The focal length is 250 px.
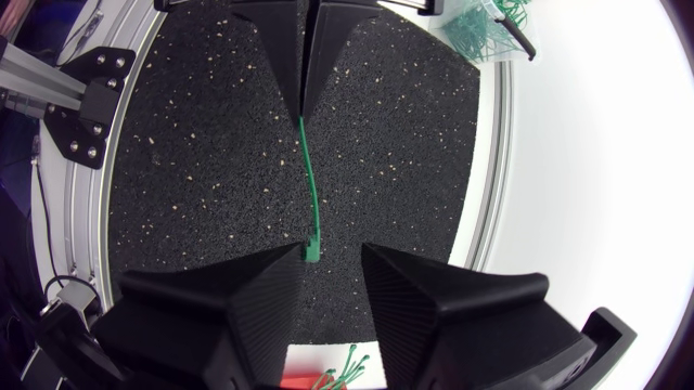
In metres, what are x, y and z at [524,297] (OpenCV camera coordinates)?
(0.039, 0.024, 0.036)

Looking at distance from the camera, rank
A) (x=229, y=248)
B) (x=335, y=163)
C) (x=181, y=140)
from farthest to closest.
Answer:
(x=335, y=163)
(x=229, y=248)
(x=181, y=140)

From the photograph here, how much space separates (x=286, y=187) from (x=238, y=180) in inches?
2.55

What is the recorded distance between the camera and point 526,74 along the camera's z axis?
1.453 ft

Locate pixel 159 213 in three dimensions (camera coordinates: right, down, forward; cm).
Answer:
(-22.9, 4.0, 25.9)

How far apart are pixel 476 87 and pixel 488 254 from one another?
371 mm

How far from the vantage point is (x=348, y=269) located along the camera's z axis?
0.362 meters

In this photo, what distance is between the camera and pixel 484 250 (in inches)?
18.02

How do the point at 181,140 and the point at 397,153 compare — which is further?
the point at 397,153

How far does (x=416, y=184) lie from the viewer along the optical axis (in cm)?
39.6

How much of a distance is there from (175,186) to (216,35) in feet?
0.693

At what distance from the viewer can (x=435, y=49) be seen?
0.395 metres

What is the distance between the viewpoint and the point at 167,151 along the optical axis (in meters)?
0.258

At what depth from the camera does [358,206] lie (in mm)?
359

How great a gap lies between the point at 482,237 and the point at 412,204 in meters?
0.229

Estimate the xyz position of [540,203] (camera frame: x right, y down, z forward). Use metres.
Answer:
(0.427, 0.043, 0.385)

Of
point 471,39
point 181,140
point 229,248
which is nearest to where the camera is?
point 181,140

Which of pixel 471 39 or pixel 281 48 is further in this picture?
pixel 471 39

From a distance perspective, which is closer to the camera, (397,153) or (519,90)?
(397,153)

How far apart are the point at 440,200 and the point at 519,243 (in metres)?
0.228

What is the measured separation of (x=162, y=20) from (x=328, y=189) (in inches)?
14.02

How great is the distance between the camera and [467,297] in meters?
0.038

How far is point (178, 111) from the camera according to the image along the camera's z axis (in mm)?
258
